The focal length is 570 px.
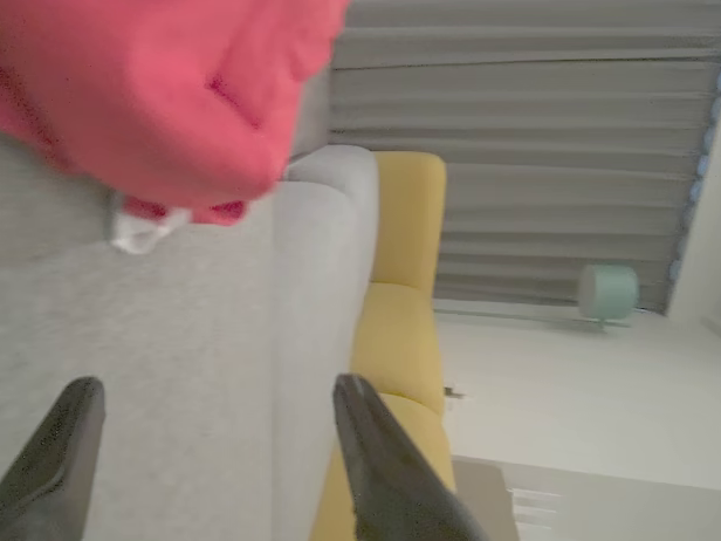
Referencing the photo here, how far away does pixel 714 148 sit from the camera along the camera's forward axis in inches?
139.78

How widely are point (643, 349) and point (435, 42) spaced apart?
6.362 ft

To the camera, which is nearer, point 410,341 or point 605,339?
point 410,341

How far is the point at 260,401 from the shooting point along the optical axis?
0.404m

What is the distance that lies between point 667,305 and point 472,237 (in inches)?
45.98

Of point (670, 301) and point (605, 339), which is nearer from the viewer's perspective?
point (605, 339)

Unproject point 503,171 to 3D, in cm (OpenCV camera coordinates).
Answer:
(78.7, -54.8, 367.1)

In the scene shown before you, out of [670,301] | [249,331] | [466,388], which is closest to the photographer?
[249,331]

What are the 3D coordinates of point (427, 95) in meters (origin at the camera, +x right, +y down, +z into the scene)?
(0.353, -0.978, 3.586)

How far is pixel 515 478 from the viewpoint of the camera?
2.040m

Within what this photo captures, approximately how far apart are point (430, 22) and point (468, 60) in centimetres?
29.4

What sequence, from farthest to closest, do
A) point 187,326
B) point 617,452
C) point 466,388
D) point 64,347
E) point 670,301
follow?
point 670,301, point 466,388, point 617,452, point 187,326, point 64,347

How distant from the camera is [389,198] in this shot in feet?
9.424

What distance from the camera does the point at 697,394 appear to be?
274.1 cm

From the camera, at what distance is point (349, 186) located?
192.4 cm

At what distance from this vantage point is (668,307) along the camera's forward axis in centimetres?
377.2

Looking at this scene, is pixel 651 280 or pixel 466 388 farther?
pixel 651 280

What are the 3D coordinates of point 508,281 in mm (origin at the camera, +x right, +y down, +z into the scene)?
(873, 85, 3830)

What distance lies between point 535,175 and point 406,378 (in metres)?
2.164

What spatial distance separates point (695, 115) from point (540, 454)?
91.32 inches

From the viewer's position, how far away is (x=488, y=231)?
376.1 cm

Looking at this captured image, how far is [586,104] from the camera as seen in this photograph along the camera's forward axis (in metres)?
3.568

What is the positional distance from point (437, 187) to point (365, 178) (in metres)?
0.785
